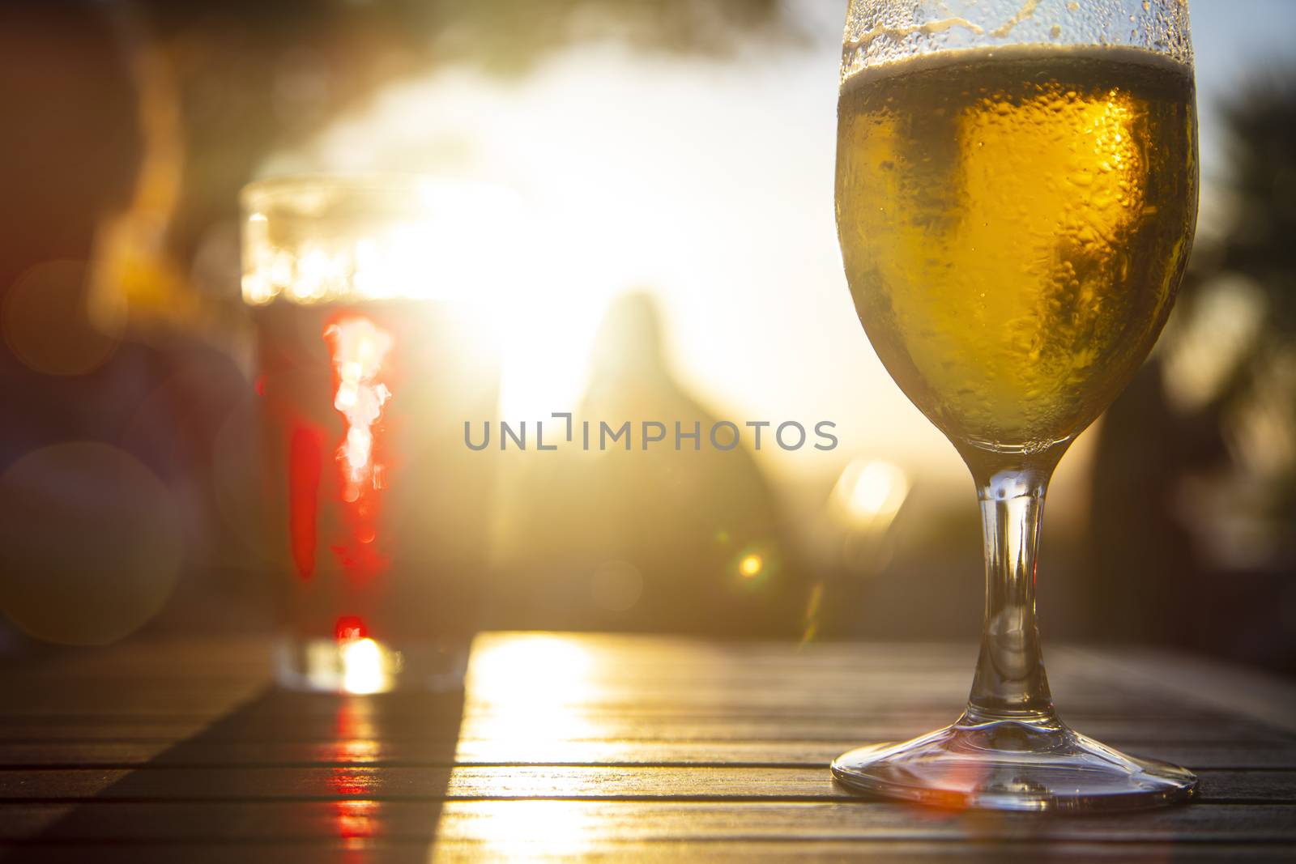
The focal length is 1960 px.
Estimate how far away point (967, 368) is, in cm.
41.2
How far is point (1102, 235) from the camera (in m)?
0.400
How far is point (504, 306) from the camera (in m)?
0.556
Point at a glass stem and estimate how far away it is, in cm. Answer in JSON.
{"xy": [1011, 602], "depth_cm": 39.7}
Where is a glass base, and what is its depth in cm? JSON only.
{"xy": [1014, 770], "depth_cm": 38.0}
